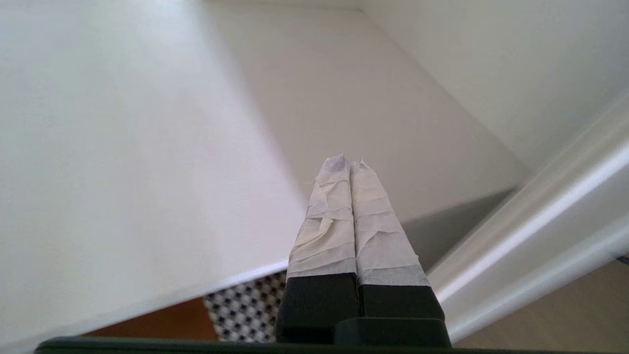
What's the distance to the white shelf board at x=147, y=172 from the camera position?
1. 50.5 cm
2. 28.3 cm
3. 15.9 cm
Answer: 2.
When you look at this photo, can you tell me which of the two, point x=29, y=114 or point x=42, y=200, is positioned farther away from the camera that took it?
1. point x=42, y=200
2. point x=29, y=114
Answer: 2.
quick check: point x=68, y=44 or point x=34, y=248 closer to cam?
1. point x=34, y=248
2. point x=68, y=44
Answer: 1.
